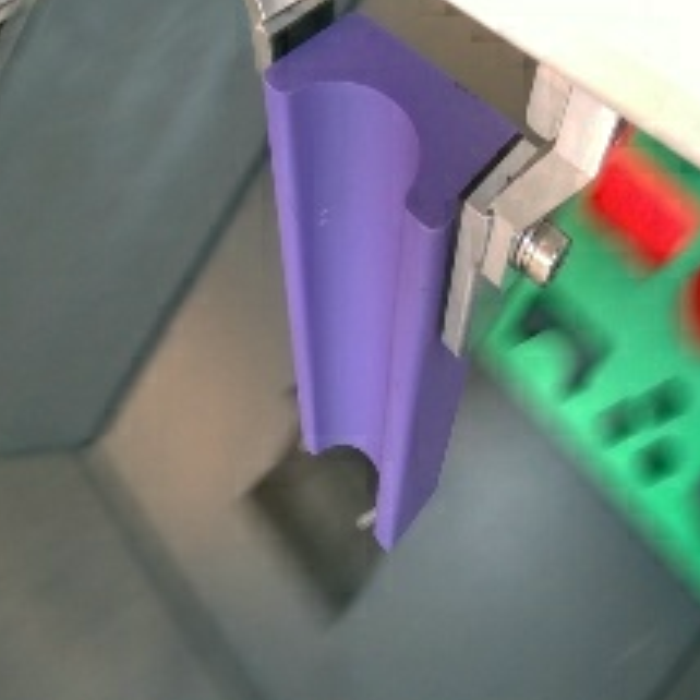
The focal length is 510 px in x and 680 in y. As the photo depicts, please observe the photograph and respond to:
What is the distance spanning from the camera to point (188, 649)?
500 mm

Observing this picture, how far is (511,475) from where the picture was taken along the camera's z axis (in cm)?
43.5

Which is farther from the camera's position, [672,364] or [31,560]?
[31,560]

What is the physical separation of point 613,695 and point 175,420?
439mm

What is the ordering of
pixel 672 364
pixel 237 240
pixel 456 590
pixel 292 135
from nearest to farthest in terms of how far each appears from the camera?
pixel 292 135 → pixel 672 364 → pixel 456 590 → pixel 237 240

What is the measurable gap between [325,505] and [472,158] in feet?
1.286

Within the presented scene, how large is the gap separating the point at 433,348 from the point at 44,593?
0.508 meters

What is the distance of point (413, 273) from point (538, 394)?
0.302m

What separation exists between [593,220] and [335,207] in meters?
0.297

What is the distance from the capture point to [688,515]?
352mm

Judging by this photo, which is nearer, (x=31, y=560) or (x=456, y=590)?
(x=456, y=590)

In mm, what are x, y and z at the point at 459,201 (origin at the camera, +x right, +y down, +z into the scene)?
(23, -24, 107)

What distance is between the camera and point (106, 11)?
1.441 ft

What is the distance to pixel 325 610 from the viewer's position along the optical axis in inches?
17.35

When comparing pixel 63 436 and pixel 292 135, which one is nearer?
pixel 292 135

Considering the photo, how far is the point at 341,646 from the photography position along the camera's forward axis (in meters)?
0.473

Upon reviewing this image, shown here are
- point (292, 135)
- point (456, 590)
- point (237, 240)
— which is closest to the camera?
point (292, 135)

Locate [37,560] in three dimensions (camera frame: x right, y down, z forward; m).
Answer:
(-0.306, 0.155, 0.504)

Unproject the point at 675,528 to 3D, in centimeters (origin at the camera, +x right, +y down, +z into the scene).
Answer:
(22.8, 9.4, 35.4)

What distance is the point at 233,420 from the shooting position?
20.29 inches

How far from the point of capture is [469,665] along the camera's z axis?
439 millimetres

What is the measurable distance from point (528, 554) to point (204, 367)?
33.6 cm

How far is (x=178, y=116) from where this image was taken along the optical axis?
48.0 cm
